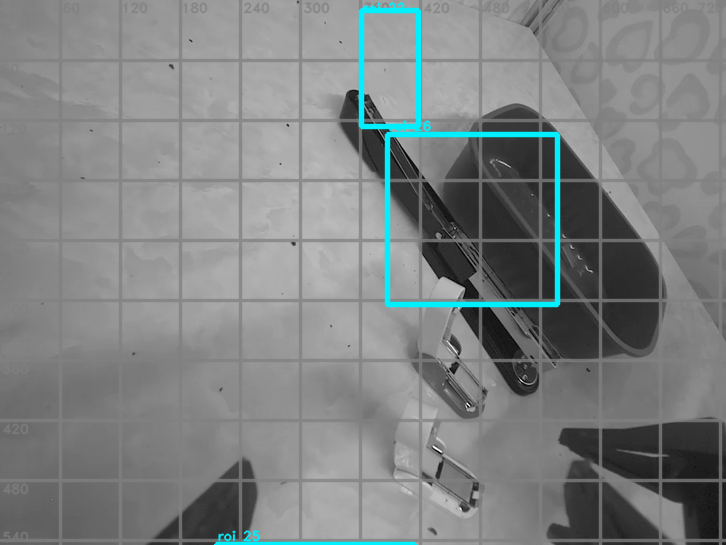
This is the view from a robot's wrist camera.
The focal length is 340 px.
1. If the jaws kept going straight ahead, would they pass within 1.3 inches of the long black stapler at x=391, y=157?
Nope.
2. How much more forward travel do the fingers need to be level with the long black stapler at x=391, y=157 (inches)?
About 9.5 inches.
